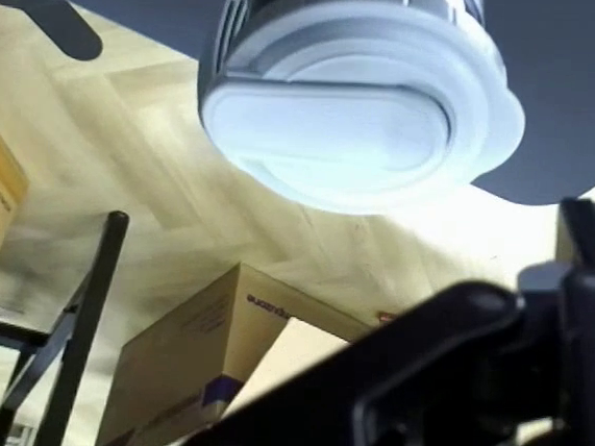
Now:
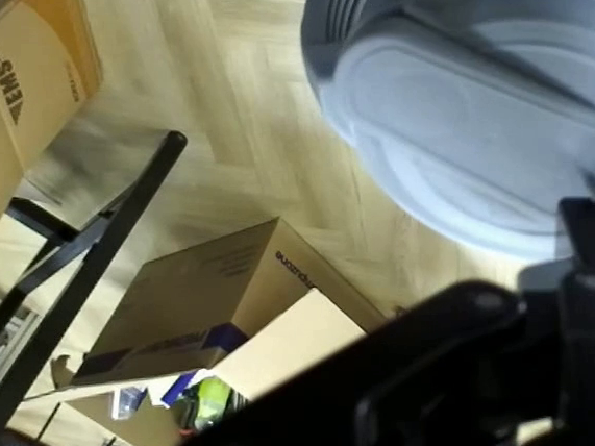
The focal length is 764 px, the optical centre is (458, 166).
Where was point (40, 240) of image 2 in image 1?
[13, 354]
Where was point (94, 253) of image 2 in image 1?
[70, 351]
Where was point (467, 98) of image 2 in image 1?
[302, 118]
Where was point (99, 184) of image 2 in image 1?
[55, 283]
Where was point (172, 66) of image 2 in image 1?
[92, 150]
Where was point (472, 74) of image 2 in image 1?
[299, 102]
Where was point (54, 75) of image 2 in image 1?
out of view
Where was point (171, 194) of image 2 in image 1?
[129, 272]
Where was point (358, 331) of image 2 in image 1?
[343, 343]
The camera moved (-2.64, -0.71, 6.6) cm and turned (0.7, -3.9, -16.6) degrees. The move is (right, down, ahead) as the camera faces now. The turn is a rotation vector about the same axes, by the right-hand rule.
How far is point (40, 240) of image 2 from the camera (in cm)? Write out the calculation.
In image 1: (13, 354)
Lens distortion: small
With the camera's turn undone = (13, 354) rotated by (-0.7, 3.9, 16.6) degrees = (44, 233)
Parallax in y = 233 − 240 = -7 px, too small to triangulate
Estimated depth ≈ 209.4 cm
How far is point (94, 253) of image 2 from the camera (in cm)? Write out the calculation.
In image 1: (70, 351)
Lens distortion: small
With the camera's turn undone = (70, 351) rotated by (-0.7, 3.9, 16.6) degrees = (96, 247)
Parallax in y = 247 − 253 = -6 px, too small to triangulate
Estimated depth ≈ 146.3 cm
